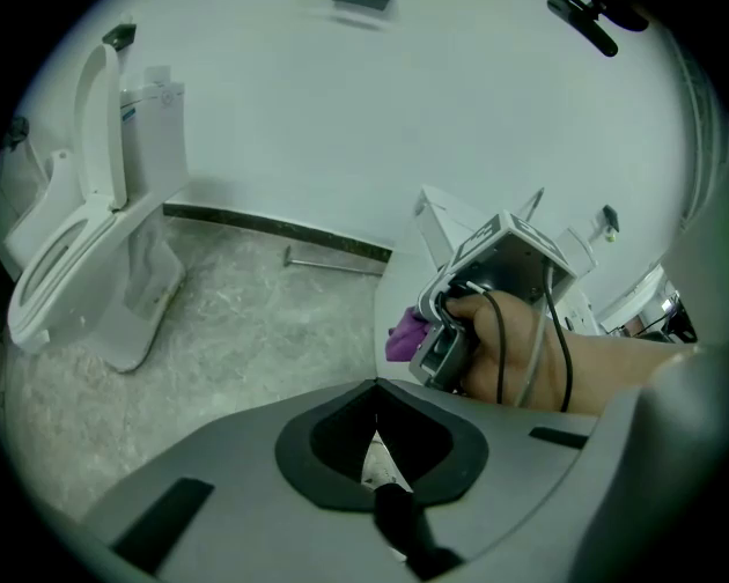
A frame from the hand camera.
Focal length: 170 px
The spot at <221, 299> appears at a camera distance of 594 mm.
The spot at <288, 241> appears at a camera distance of 889 mm.
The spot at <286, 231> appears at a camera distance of 869 mm.
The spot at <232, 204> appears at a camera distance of 729 mm.
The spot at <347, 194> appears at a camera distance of 727 mm.
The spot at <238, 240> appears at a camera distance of 788 mm.
